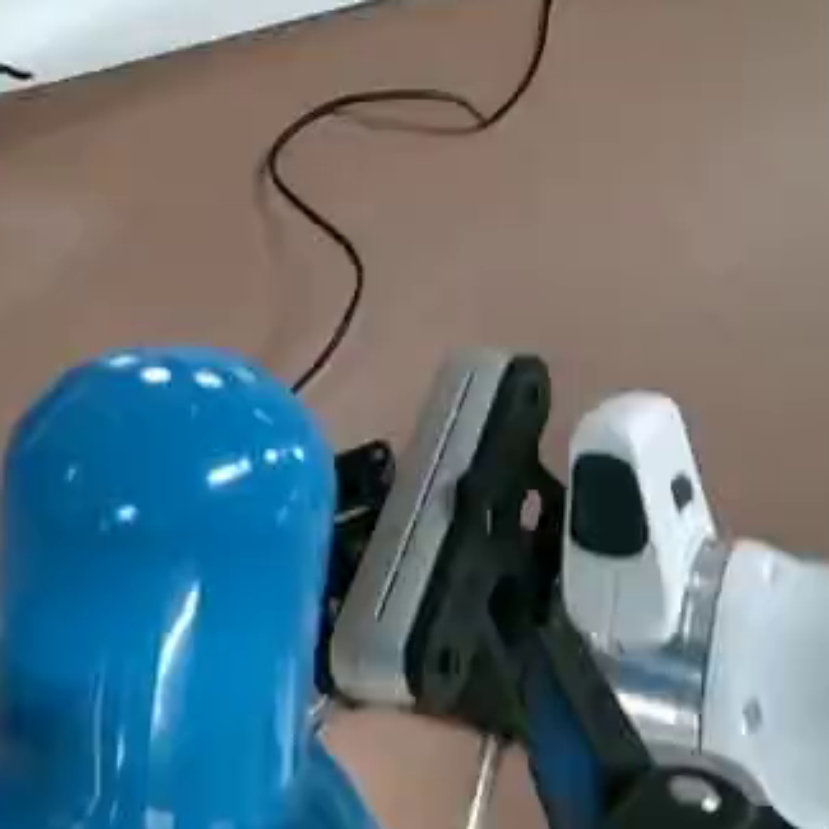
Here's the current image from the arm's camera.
fingertip-to-blue lampshade at pixel (161, 564) distance = 3.2 cm
